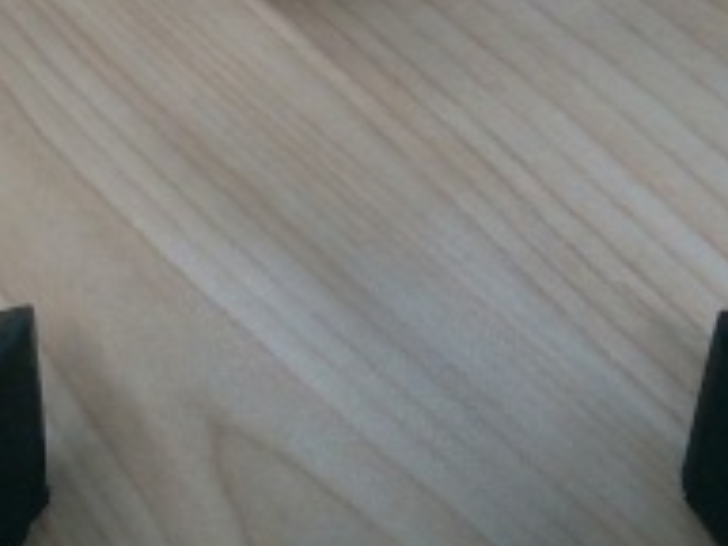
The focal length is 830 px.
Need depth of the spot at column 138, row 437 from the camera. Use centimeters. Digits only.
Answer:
10.1
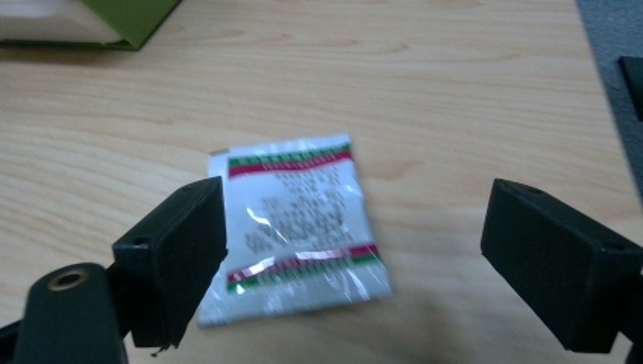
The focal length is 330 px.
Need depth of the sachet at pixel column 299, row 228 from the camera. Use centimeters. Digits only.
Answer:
13.1
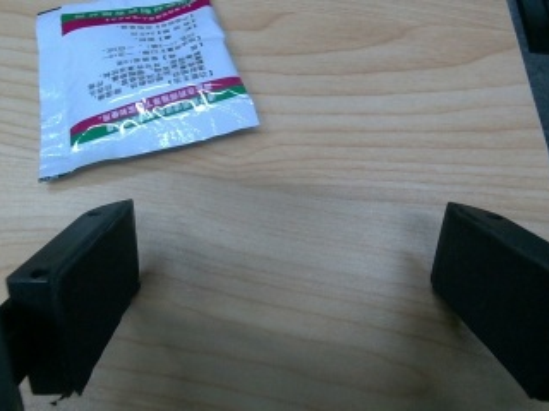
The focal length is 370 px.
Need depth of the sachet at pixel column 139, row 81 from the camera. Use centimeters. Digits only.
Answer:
12.1
